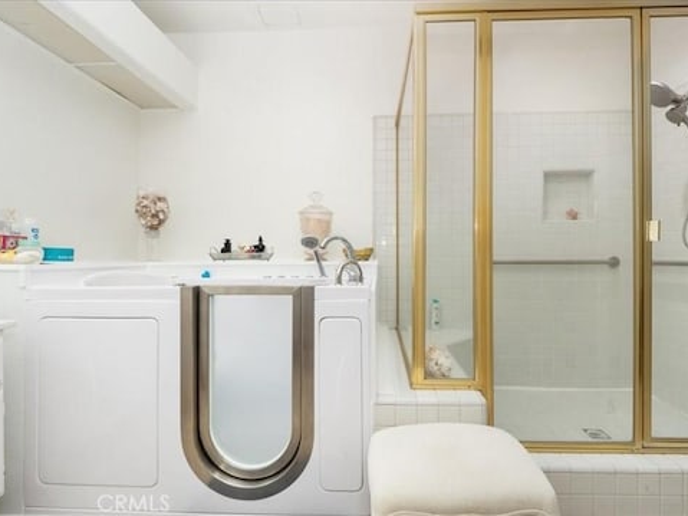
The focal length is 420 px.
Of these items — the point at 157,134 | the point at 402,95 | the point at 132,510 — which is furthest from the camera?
the point at 157,134

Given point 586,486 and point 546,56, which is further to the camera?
point 546,56

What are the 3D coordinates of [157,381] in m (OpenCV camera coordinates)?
(-0.62, 0.41, 1.43)

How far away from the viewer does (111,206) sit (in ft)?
8.76

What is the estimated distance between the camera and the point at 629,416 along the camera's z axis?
161 centimetres

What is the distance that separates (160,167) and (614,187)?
106 inches

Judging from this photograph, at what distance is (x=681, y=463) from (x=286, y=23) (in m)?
3.07

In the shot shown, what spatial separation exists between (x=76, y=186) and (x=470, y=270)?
216 centimetres

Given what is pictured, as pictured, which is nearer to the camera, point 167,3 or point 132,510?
point 132,510

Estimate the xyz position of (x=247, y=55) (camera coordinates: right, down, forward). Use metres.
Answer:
(-0.64, -1.37, 2.85)

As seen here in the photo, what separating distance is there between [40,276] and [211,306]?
0.62m

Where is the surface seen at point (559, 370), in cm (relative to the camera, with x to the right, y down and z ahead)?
(99, 51, 183)

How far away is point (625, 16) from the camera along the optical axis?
5.27 feet

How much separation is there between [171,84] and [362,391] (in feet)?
7.13

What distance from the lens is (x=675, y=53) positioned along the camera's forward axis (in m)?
1.61

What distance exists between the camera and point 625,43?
1631 mm

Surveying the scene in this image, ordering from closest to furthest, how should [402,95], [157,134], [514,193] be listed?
1. [514,193]
2. [402,95]
3. [157,134]

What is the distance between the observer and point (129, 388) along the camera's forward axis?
1435 millimetres

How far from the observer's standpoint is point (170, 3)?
100 inches

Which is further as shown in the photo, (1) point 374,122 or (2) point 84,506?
(1) point 374,122

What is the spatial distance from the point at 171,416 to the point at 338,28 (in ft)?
8.29

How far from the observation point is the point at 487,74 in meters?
1.64

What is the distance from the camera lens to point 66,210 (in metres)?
2.32
